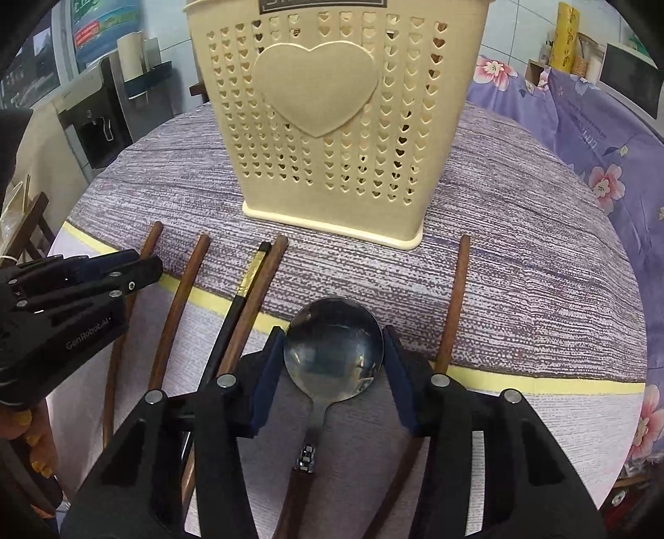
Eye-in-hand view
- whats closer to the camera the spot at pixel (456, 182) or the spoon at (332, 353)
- The spoon at (332, 353).
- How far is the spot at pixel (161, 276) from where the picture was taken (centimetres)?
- ~15.0 centimetres.
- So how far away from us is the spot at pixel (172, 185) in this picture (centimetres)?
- ~21.3 centimetres.
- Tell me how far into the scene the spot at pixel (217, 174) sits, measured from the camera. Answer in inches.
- ~8.6 inches.
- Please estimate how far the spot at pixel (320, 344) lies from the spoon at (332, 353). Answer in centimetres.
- ~0.6 centimetres.
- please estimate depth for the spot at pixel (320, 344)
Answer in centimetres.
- ~10.6 centimetres.
